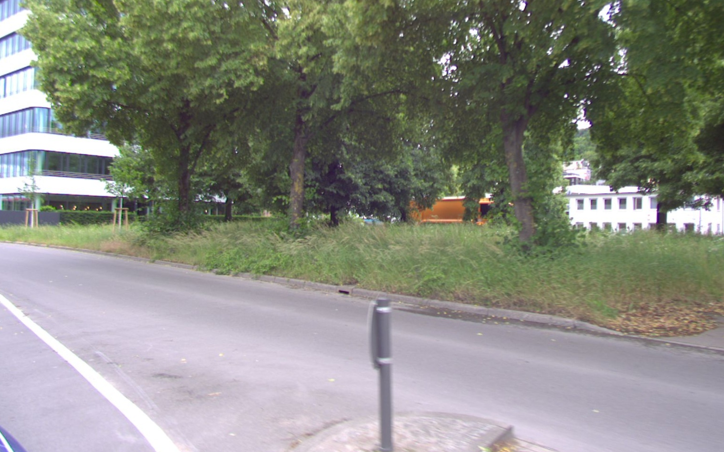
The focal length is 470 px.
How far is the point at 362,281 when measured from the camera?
10.9m

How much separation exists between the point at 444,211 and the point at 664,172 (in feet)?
63.5

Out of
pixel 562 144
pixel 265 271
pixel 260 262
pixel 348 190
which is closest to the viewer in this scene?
pixel 562 144

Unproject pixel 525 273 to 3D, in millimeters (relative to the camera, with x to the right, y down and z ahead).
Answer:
(2817, 793, 8054)

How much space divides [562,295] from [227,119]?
547 inches

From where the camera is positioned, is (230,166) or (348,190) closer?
(230,166)

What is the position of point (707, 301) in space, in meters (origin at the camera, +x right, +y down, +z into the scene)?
(6.30, 1.35, 8.39)

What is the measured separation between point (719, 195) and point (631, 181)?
452 cm

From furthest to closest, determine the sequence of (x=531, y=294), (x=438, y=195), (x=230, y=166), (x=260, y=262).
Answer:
1. (x=438, y=195)
2. (x=230, y=166)
3. (x=260, y=262)
4. (x=531, y=294)

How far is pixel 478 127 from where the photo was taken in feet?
38.1

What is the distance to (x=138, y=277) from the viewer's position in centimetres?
1419

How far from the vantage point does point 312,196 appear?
15520mm

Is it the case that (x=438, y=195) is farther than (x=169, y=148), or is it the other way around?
(x=438, y=195)

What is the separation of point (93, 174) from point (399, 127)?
48414 mm

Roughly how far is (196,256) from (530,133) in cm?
1166

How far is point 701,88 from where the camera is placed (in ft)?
30.3

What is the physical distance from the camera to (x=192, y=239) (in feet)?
64.8

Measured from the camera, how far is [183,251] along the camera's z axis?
1754 cm

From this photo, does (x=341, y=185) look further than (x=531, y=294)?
Yes

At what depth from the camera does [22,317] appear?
27.2 feet

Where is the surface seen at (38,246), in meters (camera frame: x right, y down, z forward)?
(-17.45, 1.04, 26.31)

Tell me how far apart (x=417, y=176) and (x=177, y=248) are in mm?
14887

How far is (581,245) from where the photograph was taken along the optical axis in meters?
9.70
